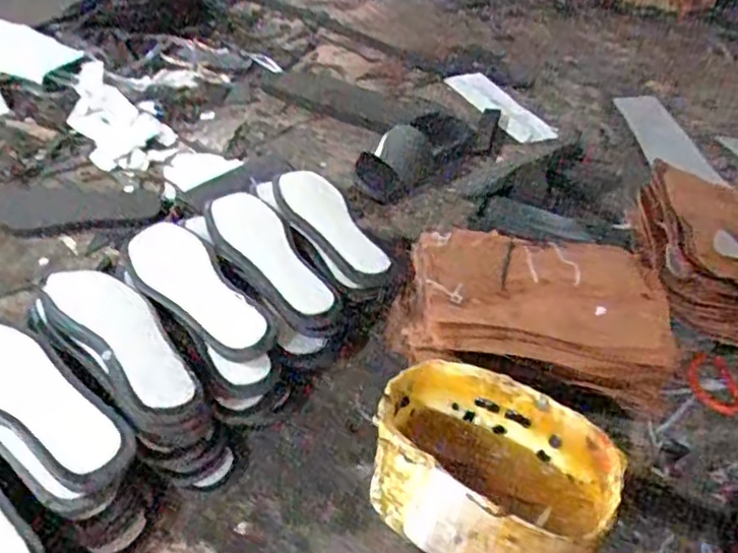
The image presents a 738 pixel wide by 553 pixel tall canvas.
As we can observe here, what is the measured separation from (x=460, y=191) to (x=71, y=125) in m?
0.68

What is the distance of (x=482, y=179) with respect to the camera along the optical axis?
1.05 meters

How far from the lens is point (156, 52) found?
1357 mm

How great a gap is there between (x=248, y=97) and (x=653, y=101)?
0.81 meters

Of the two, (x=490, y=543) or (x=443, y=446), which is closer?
(x=490, y=543)

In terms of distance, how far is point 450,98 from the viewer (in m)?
1.29

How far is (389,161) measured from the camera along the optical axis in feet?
3.43

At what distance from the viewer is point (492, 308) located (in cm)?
71.8

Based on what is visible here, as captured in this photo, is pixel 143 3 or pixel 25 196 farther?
pixel 143 3

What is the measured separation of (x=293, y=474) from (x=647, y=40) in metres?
1.09

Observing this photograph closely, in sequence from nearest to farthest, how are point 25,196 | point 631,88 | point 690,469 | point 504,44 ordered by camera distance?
1. point 690,469
2. point 25,196
3. point 631,88
4. point 504,44

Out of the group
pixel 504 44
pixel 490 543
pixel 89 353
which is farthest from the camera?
pixel 504 44

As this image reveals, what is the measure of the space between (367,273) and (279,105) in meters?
0.64

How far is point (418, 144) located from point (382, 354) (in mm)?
443

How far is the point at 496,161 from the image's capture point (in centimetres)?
108.7

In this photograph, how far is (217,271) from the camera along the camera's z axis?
69.3 cm

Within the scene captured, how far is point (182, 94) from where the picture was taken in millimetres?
1257

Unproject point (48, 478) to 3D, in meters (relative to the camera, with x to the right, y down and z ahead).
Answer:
(-0.243, 0.153, 0.501)

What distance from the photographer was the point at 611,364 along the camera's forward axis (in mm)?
673

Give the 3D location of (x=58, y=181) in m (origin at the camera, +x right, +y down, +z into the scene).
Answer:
(-0.475, -0.145, 1.013)

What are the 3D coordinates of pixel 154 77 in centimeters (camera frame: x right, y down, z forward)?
(-41.8, -38.6, 128.7)

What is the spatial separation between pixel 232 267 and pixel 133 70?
30.45 inches

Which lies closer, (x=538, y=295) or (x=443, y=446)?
(x=443, y=446)
